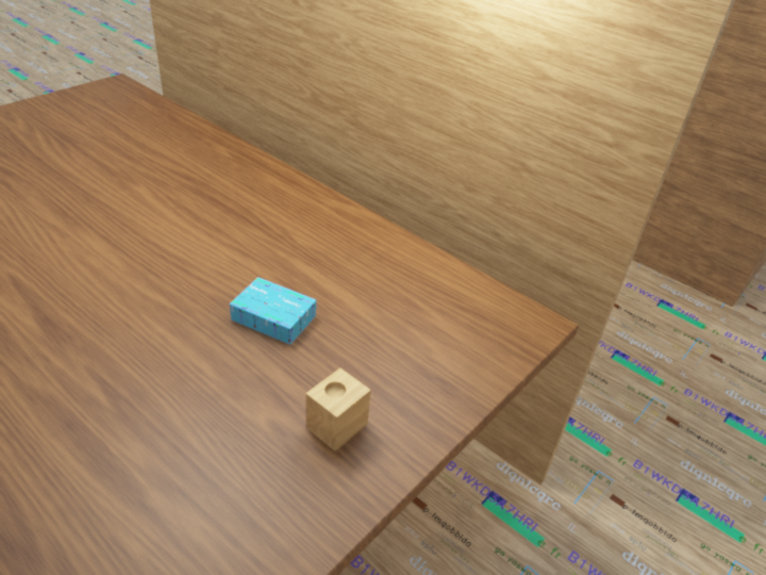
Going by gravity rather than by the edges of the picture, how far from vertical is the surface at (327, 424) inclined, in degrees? about 0 deg
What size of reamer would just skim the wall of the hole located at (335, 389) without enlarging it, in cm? about 3.1 cm
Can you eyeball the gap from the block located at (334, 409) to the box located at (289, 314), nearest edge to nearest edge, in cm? about 14.7 cm
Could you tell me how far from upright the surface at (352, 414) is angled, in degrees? about 0 deg
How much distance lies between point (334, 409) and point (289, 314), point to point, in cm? about 25.0 cm
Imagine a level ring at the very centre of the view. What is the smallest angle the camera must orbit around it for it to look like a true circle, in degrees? about 51 deg
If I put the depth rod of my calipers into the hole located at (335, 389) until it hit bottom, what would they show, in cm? about 1.1 cm
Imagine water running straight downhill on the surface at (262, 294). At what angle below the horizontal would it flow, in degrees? about 0 deg
